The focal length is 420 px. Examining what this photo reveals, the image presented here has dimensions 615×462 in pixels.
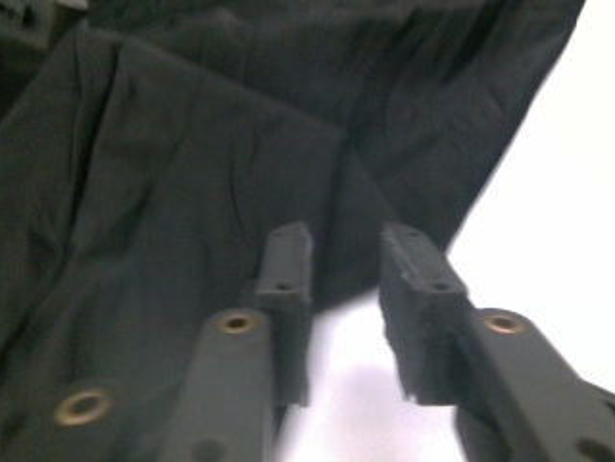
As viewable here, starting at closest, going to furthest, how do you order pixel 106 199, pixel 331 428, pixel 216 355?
pixel 216 355
pixel 331 428
pixel 106 199

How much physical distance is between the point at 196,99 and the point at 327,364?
0.12 metres

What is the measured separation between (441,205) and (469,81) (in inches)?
2.63

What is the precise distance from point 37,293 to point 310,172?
0.372 feet

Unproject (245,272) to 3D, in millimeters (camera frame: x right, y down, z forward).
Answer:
(-23, 15, 153)

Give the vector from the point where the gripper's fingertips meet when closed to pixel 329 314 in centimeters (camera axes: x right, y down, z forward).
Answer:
(-0.1, 2.1, 2.5)

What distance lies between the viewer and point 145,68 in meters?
0.18

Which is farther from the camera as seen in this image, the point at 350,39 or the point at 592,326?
the point at 350,39

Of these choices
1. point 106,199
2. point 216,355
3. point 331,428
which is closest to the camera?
point 216,355

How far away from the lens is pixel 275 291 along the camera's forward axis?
76 mm

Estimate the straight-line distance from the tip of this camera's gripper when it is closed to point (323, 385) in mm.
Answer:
49

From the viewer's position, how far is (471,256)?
146 millimetres

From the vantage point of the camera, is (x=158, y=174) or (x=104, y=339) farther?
(x=158, y=174)

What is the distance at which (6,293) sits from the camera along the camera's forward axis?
0.15 m

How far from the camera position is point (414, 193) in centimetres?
16.6

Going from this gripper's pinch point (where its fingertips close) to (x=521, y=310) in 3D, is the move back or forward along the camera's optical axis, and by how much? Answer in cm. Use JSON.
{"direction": "forward", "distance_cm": 2.7}

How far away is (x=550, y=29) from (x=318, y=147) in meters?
0.13

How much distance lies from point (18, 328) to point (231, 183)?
0.09 metres

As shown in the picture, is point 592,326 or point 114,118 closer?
point 592,326

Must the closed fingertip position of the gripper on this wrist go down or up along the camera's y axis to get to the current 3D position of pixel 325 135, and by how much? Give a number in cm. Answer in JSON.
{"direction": "up", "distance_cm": 4.8}

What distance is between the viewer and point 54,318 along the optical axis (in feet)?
0.46

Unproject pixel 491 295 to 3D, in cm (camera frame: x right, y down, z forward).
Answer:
(6.3, 2.2, 14.3)

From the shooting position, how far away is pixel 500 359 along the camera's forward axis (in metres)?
0.06

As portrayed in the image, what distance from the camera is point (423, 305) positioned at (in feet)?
0.24

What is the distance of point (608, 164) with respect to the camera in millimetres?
162

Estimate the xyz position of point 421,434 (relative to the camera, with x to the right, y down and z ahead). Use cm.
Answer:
(3.4, 6.0, 12.3)

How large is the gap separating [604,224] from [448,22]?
0.365 ft
